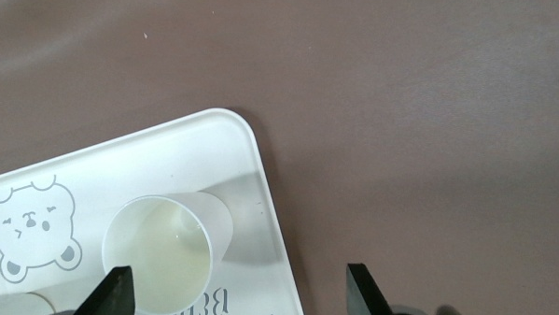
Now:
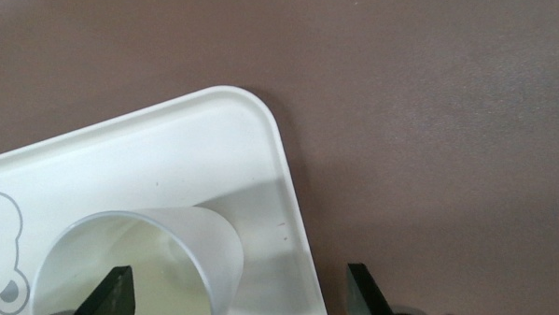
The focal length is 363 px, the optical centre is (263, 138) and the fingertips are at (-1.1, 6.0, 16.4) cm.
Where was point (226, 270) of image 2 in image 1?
[221, 235]
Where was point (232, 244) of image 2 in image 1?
[225, 217]
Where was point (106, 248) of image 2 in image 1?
[141, 221]
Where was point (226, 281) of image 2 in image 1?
[221, 242]
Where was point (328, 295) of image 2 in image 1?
[290, 251]
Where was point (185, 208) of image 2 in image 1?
[192, 193]
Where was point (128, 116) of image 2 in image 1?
[149, 129]
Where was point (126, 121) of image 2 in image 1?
[148, 132]
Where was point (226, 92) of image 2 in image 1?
[218, 112]
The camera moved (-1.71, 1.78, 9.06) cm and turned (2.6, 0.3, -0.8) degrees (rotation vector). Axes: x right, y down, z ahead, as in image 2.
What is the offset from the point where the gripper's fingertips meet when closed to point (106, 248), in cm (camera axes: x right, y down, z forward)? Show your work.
Same point in image 1: (141, 221)
Lens distortion: small
Without the rotation = (141, 221) rotated by (-2.6, -0.3, 0.8) degrees = (136, 237)
Disparity in x = 136 − 106 = 30 px
Pixels from centre = 136 − 263 = -127 px
Depth = (focal length × move right − pixels from centre × move ahead) / disparity = (363 × (-1.71) − (-127) × 9.06) / 30 = (-620.73 − (-1150.62)) / 30 = 529.89 / 30 = 17.7 cm
Right of the camera = (x − centre x) × depth / focal length = (106 − 263) × 17.7 / 363 = -7.7 cm
Down from the camera = (y − centre y) × depth / focal length = (248 − 138) × 17.7 / 363 = 5.4 cm
Offset = (right, down, depth) − fingertips = (-7.7, 5.4, 17.7) − (-1.1, 6.0, 16.4) = (-6.6, -0.6, 1.3) cm
Between the fingers? no
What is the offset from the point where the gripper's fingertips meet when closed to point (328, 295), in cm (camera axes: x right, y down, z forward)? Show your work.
Same point in image 1: (290, 251)
Lens distortion: small
Without the rotation = (290, 251) rotated by (-2.6, -0.3, 0.8) degrees = (287, 270)
Disparity in x = 287 − 328 = -41 px
Pixels from centre = 287 − 263 = 24 px
Depth = (focal length × move right − pixels from centre × move ahead) / disparity = (363 × (-1.71) − 24 × 9.06) / (-41) = (-620.73 − 217.44) / (-41) = -838.17 / (-41) = 20.4 cm
Right of the camera = (x − centre x) × depth / focal length = (328 − 263) × 20.4 / 363 = 3.7 cm
Down from the camera = (y − centre y) × depth / focal length = (295 − 138) × 20.4 / 363 = 8.8 cm
Offset = (right, down, depth) − fingertips = (3.7, 8.8, 20.4) − (-1.1, 6.0, 16.4) = (4.8, 2.8, 4.0) cm
Between the fingers? no
